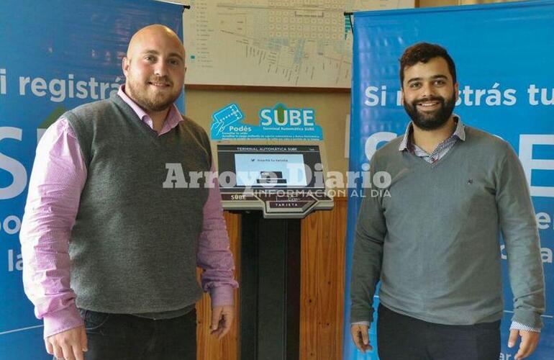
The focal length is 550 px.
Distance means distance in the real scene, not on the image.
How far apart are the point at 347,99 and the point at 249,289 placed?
4.79 ft

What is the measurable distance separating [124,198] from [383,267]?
2.88ft

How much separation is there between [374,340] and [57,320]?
64.5 inches

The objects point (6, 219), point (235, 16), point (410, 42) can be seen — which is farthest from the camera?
point (235, 16)

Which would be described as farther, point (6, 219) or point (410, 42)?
point (410, 42)

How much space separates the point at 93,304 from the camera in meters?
1.49

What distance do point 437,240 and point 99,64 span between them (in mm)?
1480

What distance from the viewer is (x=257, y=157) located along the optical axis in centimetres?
226

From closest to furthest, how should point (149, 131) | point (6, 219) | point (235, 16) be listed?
point (149, 131)
point (6, 219)
point (235, 16)

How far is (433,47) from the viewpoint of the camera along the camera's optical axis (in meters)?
1.80

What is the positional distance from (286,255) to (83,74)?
109cm

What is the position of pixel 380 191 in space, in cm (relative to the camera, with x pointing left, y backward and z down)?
(-35, -186, 4)

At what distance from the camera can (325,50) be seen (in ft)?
10.6

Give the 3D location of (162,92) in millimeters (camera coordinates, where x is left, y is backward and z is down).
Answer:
(334, -1611, -254)

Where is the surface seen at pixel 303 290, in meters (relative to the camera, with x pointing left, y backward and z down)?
(-0.16, -3.25, 0.65)

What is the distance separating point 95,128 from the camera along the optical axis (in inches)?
59.4

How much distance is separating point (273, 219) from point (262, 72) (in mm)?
1295

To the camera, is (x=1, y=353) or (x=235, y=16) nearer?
(x=1, y=353)

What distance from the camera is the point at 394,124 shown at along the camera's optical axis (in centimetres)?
251

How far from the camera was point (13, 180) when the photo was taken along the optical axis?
6.75ft

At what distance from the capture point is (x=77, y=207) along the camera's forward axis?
1472 millimetres

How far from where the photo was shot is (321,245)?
325cm

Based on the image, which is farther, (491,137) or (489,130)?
(489,130)
